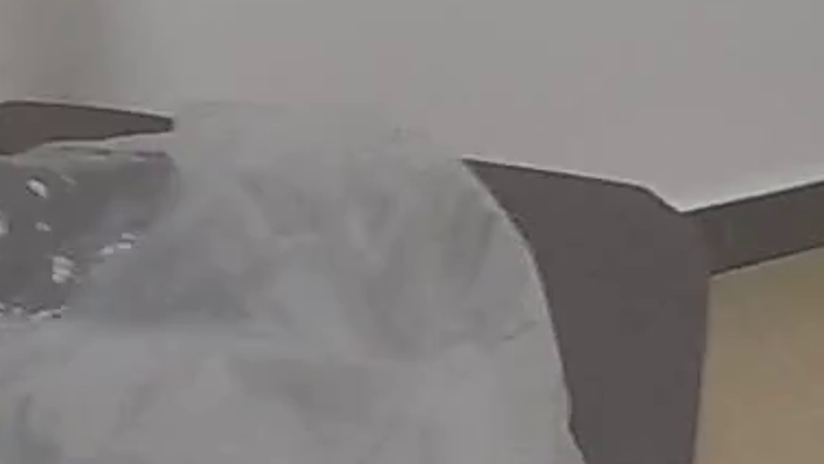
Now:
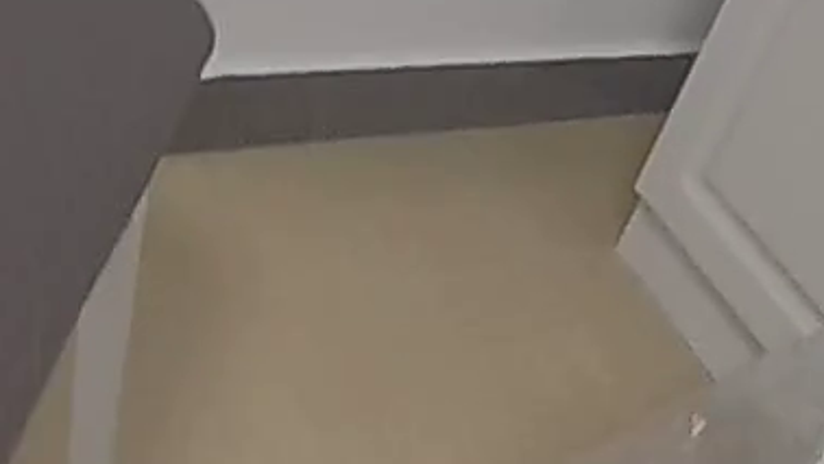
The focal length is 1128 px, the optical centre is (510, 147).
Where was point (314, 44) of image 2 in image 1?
[725, 178]
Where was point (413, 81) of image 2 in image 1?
[816, 195]
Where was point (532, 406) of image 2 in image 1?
out of view
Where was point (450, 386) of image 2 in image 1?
out of view
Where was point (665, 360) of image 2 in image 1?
out of view
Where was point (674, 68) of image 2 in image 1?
out of view
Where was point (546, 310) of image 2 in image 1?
out of view
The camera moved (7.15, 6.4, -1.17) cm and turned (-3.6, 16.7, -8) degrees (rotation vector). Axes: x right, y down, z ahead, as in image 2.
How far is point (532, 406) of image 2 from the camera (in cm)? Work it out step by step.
Same point in image 1: out of view, so can't triangulate
Depth ≈ 96.6 cm
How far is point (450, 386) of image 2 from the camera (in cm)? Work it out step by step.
Same point in image 1: out of view, so can't triangulate
Depth ≈ 95.3 cm
